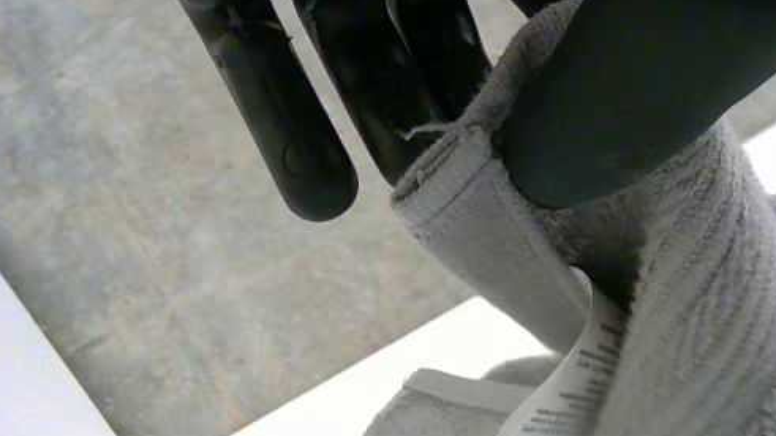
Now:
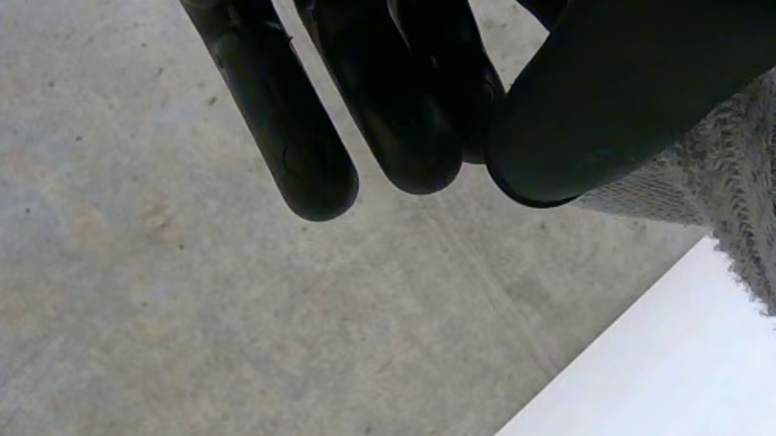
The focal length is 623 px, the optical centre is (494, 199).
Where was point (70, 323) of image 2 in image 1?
[139, 5]
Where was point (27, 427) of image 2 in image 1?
[90, 110]
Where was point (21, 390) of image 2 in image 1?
[85, 69]
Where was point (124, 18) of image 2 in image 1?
out of view
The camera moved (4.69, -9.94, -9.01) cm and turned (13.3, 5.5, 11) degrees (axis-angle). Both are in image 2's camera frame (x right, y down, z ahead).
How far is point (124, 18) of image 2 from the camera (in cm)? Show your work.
Match in image 1: out of view, so can't triangulate
Estimated depth ≈ 65.1 cm
